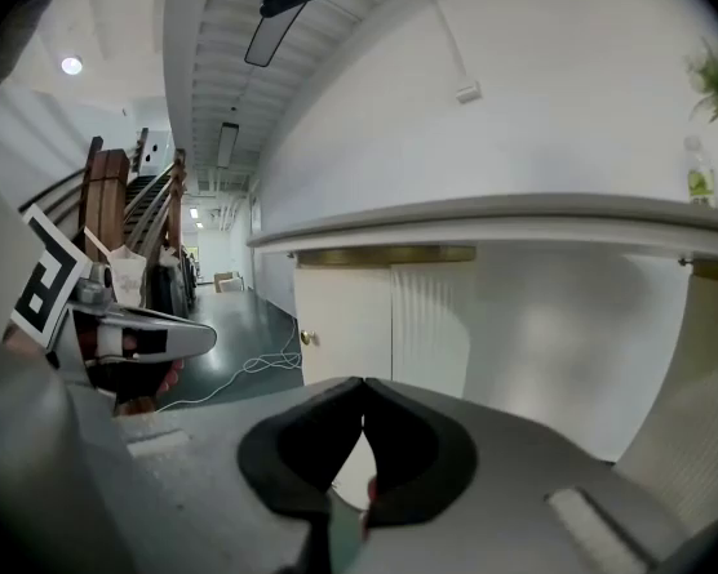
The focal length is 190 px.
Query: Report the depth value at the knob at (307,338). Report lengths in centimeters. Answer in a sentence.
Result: The camera sees the knob at (307,338) at a depth of 31.0 centimeters.
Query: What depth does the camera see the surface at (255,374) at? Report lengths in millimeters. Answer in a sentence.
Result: Seen from the camera, the surface at (255,374) lies at a depth of 1148 millimeters.
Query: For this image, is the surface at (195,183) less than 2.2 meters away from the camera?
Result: no
